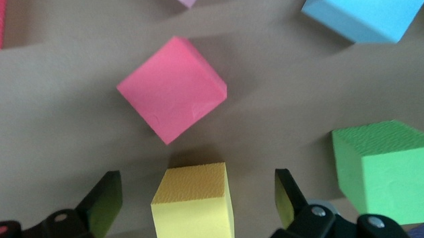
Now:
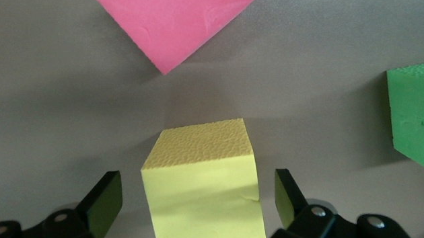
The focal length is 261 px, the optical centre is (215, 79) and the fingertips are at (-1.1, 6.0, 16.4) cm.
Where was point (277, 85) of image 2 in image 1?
[251, 139]
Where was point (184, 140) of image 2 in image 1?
[181, 180]
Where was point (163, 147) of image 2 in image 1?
[166, 186]
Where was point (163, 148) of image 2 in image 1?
[166, 187]
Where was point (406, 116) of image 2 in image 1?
[343, 167]
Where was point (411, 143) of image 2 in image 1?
[347, 187]
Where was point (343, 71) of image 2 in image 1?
[300, 130]
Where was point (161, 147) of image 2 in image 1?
[164, 186]
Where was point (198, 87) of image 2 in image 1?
[192, 139]
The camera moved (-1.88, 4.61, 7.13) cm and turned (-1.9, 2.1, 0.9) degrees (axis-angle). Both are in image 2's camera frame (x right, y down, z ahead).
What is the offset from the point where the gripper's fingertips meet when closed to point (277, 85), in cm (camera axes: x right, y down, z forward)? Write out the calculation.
In image 1: (251, 139)
Lens distortion: small
Corrected for the turn = (251, 139) rotated by (1.9, -2.1, -0.9) degrees = (242, 129)
Shift in y = 129 - 85 = 44 px
Pixels from centre = 129 - 79 = 50 px
Depth = (focal length · move down - pixels from centre · move ahead) / shift = (261 · 4.61 - 50 · 7.13) / 44 = (1203.21 - 356.5) / 44 = 846.71 / 44 = 19.2 cm
Right of the camera = (x - centre x) · depth / focal length = (277 - 215) · 19.2 / 261 = 4.6 cm
Down from the camera = (y - centre y) · depth / focal length = (85 - 79) · 19.2 / 261 = 0.4 cm
Offset = (right, down, depth) - fingertips = (4.6, 0.4, 19.2) - (-1.1, 6.0, 16.4) = (5.7, -5.6, 2.8) cm
Between the fingers? no
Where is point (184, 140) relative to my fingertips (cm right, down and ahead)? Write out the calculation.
In image 1: (181, 180)
Lens distortion: small
Corrected for the turn = (181, 180) rotated by (1.9, -2.1, -0.9) degrees = (173, 171)
Shift in y = 171 - 140 = 31 px
Pixels from centre = 171 - 79 = 92 px
Depth = (focal length · move down - pixels from centre · move ahead) / shift = (261 · 4.61 - 92 · 7.13) / 31 = (1203.21 - 655.96) / 31 = 547.25 / 31 = 17.7 cm
Right of the camera = (x - centre x) · depth / focal length = (184 - 215) · 17.7 / 261 = -2.1 cm
Down from the camera = (y - centre y) · depth / focal length = (140 - 79) · 17.7 / 261 = 4.1 cm
Offset = (right, down, depth) - fingertips = (-2.1, 4.1, 17.7) - (-1.1, 6.0, 16.4) = (-1.0, -1.9, 1.3) cm
Between the fingers? maybe
